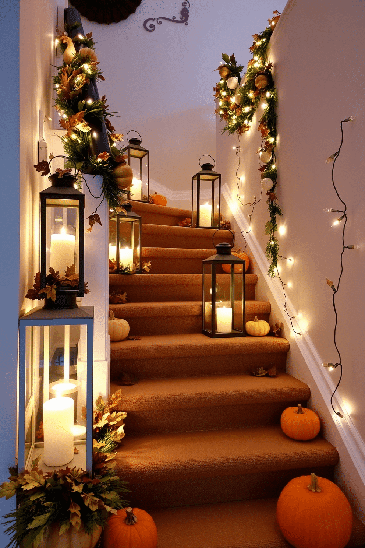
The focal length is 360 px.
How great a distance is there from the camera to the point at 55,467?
126cm

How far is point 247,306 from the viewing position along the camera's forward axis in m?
2.34

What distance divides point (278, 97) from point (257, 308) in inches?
54.2

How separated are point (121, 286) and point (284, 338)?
108cm

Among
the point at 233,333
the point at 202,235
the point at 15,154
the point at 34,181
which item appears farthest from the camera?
the point at 202,235

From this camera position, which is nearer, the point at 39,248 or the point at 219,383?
the point at 39,248

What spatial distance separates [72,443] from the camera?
129 cm

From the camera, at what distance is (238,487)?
1.57m

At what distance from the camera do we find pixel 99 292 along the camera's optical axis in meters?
1.54

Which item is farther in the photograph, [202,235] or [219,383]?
[202,235]

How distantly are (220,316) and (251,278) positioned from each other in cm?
58

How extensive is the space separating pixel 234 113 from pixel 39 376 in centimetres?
243

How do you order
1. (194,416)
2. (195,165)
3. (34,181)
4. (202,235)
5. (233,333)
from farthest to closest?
(195,165), (202,235), (233,333), (194,416), (34,181)

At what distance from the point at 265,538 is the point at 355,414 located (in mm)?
610

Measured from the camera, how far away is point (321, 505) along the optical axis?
1.29 meters

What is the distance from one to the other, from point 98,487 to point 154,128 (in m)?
4.05

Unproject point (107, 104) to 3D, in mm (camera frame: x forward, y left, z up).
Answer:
(4523, 934, 2118)

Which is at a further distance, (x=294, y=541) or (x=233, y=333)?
(x=233, y=333)

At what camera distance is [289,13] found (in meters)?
2.14

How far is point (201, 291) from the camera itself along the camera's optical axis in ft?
8.30

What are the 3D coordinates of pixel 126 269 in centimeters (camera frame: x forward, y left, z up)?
(239, 37, 3)

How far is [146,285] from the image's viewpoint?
2.43 m

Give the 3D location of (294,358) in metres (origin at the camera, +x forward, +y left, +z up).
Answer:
(2.05, -0.63, -0.48)
